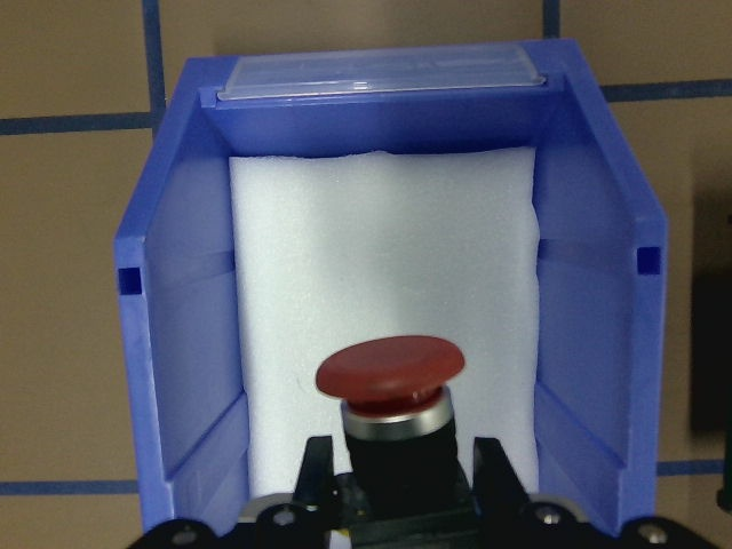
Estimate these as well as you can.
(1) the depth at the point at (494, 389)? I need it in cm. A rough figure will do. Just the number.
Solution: 31
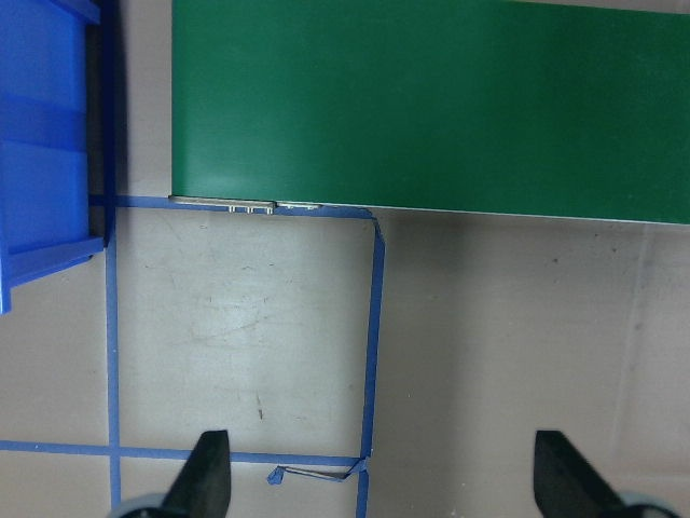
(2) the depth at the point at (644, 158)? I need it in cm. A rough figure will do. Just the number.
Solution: 37
